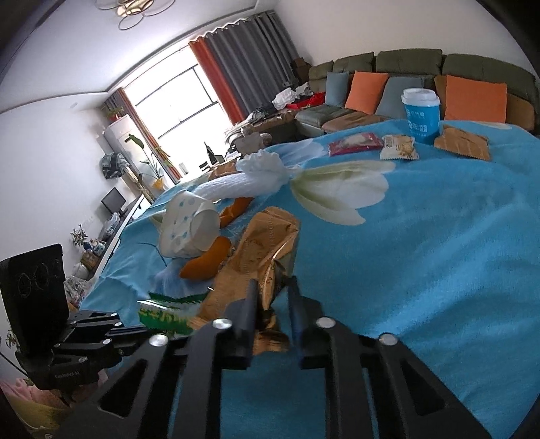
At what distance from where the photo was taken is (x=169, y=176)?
3232 millimetres

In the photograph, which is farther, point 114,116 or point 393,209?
point 114,116

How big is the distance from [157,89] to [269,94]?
6.764 feet

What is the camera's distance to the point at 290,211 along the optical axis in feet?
0.704

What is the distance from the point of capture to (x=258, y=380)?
0.107 m

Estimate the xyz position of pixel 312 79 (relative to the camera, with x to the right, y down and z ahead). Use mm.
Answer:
(533, -2053, 2145)

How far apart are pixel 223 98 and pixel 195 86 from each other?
0.747 meters

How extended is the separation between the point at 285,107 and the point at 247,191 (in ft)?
8.930

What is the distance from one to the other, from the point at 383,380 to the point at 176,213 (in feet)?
0.797

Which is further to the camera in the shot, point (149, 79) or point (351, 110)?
point (149, 79)

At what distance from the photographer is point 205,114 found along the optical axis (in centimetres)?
344.3

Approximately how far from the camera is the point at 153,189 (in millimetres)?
2852

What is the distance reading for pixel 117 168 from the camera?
90.77 inches

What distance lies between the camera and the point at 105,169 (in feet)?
7.107

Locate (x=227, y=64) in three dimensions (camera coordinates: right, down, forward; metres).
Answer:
(-0.708, -2.713, 2.437)

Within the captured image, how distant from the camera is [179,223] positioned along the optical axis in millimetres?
220

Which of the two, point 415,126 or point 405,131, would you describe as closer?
point 415,126

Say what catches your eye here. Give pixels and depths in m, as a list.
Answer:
- blue flowered tablecloth (422, 253): 0.119 m
- blue cup (420, 115): 0.182 m
- crumpled gold wrapper (267, 243): 0.133 m
